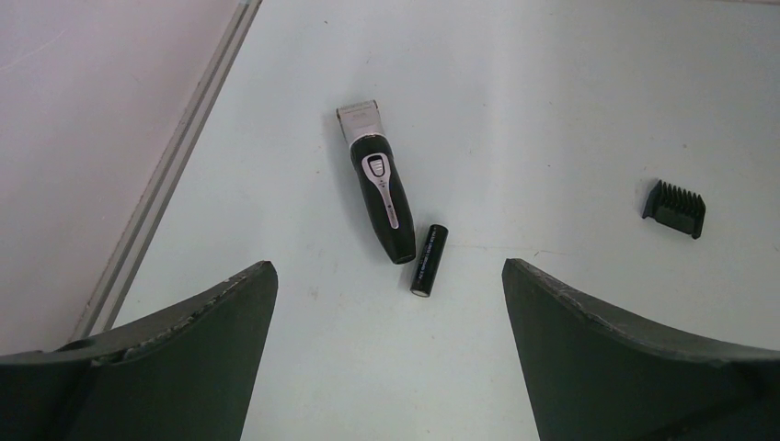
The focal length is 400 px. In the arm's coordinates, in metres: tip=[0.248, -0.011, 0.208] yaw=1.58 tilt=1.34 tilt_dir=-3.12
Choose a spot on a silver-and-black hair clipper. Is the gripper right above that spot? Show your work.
Silver-and-black hair clipper: pixel (372, 161)
Where the gripper would land: (399, 353)
Gap right in the image: about -0.023 m
Gap up in the image: about 0.165 m
Image right, in the arm's axes = (cos(yaw), sin(yaw)) = (cos(1.58), sin(1.58)) = (-0.009, 1.000)
Image up, in the arm's axes = (-sin(yaw), cos(yaw)) = (-1.000, -0.009)
Move = gap right * image right + gap up * image up = -0.023 * (-0.009, 1.000) + 0.165 * (-1.000, -0.009) = (-0.165, -0.024) m
Target = tip + move = (0.248, -0.011) + (-0.165, -0.024) = (0.083, -0.035) m
Distance to move = sqrt((-0.165)^2 + (-0.024)^2) = 0.167 m
Lined up (within 0.02 m)? 0.167 >= 0.02, so no
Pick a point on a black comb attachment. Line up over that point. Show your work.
Black comb attachment: pixel (675, 207)
Where the gripper would land: (399, 353)
Gap right in the image: about 0.263 m
Gap up in the image: about 0.129 m
Image right, in the arm's axes = (cos(yaw), sin(yaw)) = (cos(1.58), sin(1.58)) = (-0.009, 1.000)
Image up, in the arm's axes = (-sin(yaw), cos(yaw)) = (-1.000, -0.009)
Move = gap right * image right + gap up * image up = 0.263 * (-0.009, 1.000) + 0.129 * (-1.000, -0.009) = (-0.131, 0.262) m
Target = tip + move = (0.248, -0.011) + (-0.131, 0.262) = (0.117, 0.251) m
Distance to move = sqrt((-0.131)^2 + 0.262^2) = 0.293 m
Already lined up (within 0.02 m)? 0.293 >= 0.02, so no
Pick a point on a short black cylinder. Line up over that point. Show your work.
Short black cylinder: pixel (434, 243)
Where the gripper would land: (399, 353)
Gap right in the image: about 0.032 m
Gap up in the image: about 0.093 m
Image right, in the arm's axes = (cos(yaw), sin(yaw)) = (cos(1.58), sin(1.58)) = (-0.009, 1.000)
Image up, in the arm's axes = (-sin(yaw), cos(yaw)) = (-1.000, -0.009)
Move = gap right * image right + gap up * image up = 0.032 * (-0.009, 1.000) + 0.093 * (-1.000, -0.009) = (-0.093, 0.031) m
Target = tip + move = (0.248, -0.011) + (-0.093, 0.031) = (0.155, 0.020) m
Distance to move = sqrt((-0.093)^2 + 0.031^2) = 0.098 m
Already lined up (within 0.02 m)? 0.098 >= 0.02, so no
